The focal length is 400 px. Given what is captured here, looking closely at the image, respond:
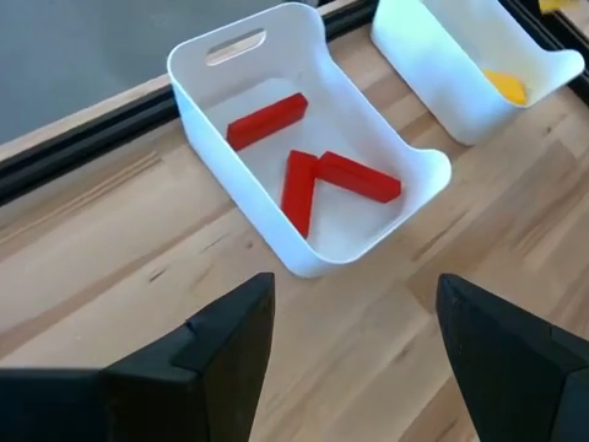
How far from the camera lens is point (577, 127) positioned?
46.6cm

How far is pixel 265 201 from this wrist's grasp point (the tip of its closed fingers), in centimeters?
16.9

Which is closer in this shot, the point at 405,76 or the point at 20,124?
the point at 405,76

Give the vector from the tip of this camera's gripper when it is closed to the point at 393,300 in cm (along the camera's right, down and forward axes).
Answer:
(6.6, 4.8, 22.7)

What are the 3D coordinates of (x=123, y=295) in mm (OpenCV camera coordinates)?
(-123, 54, 298)

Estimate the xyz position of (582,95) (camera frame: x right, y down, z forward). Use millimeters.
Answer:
(374, -164, 485)

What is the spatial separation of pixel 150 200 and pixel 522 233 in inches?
13.93

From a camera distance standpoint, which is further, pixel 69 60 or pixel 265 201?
pixel 69 60

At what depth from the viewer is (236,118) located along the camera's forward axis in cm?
36.6

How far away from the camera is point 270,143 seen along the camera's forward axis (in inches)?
14.29

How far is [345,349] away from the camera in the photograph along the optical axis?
12.29 inches

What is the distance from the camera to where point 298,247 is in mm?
268

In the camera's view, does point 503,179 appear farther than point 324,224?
Yes

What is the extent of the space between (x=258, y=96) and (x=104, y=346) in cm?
24.5

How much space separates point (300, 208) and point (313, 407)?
154 millimetres

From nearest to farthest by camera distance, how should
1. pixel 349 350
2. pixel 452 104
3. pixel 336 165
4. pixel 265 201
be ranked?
pixel 265 201 → pixel 349 350 → pixel 336 165 → pixel 452 104

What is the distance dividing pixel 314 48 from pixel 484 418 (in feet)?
1.099

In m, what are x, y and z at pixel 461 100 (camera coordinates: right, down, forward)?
(0.164, -0.119, 0.377)

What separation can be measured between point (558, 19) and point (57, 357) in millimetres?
673

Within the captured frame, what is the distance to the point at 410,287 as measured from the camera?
0.342m

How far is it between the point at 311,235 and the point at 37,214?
0.678ft

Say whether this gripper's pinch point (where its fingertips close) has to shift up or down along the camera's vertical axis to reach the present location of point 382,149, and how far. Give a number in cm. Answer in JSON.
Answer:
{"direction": "up", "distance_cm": 8.4}

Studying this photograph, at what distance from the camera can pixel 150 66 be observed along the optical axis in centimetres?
142.1

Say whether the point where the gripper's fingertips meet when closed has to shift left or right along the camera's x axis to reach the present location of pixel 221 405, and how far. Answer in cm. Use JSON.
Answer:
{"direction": "left", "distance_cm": 3.1}

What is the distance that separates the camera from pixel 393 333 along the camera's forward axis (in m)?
0.324

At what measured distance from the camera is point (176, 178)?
1.110ft

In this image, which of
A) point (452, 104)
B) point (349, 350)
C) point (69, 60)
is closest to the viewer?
point (349, 350)
